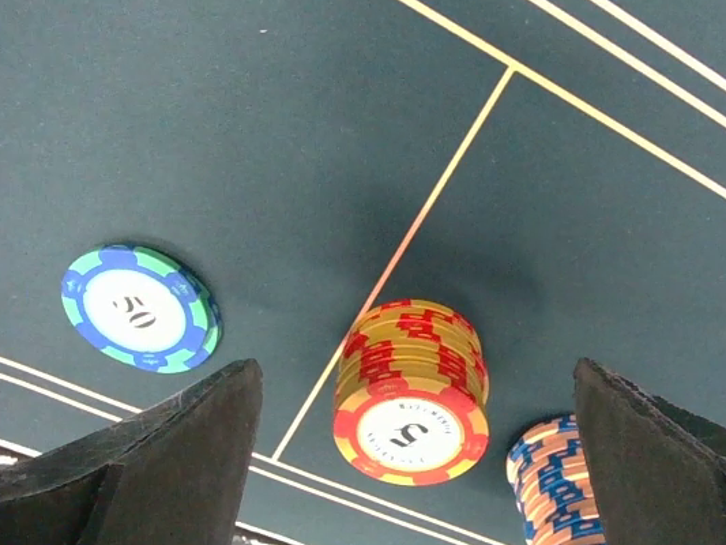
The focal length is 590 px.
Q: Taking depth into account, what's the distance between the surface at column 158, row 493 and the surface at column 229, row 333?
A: 8.5 cm
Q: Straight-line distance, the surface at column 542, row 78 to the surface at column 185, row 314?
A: 11.0 cm
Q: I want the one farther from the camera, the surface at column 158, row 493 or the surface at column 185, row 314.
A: the surface at column 185, row 314
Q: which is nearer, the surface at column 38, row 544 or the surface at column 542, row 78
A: the surface at column 38, row 544
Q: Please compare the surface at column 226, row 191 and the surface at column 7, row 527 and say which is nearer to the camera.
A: the surface at column 7, row 527
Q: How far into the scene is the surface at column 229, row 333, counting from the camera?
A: 17.9 cm
